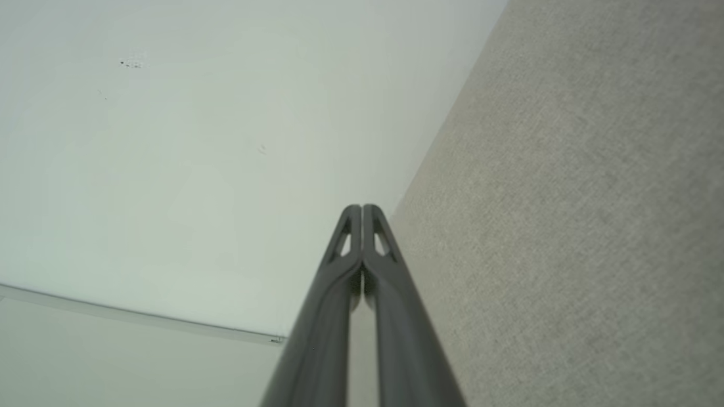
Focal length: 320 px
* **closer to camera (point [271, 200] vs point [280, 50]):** point [280, 50]
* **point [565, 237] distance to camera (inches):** 6.9
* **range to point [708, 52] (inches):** 5.1
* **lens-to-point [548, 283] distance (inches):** 7.1
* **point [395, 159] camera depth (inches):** 25.8
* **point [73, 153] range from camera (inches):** 24.6
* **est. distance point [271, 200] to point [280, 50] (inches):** 12.2
